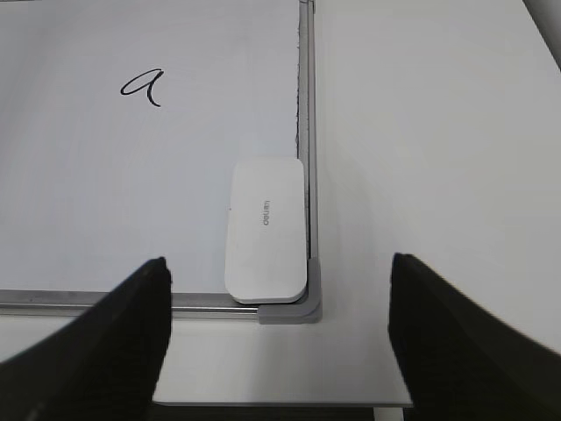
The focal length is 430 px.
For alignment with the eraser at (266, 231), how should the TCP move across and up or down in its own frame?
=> 0.006 m to the left / 0.095 m down.
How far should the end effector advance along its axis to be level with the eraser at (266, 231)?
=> Around 0.201 m.
